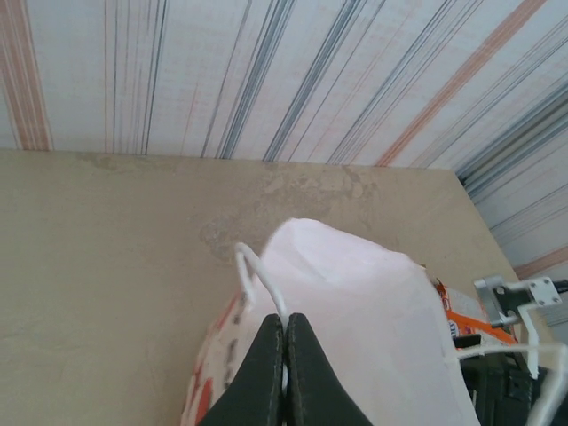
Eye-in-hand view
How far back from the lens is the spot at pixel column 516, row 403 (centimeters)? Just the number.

24.2

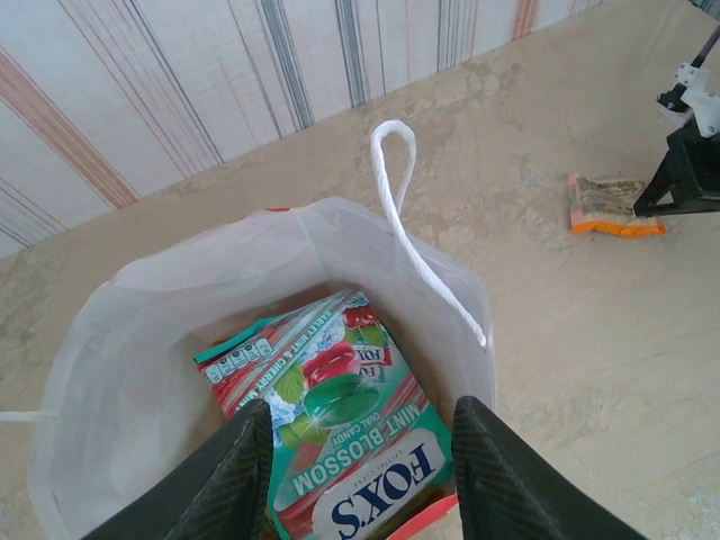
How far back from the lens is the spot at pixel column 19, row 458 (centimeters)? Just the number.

45.5

